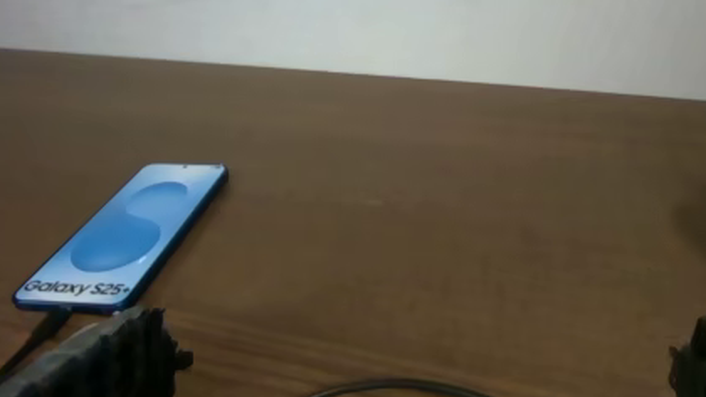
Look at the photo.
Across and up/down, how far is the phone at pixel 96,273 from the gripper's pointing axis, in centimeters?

Go 21 centimeters left and 15 centimeters down.

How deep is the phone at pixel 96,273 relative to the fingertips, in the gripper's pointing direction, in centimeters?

Still 20 centimeters.

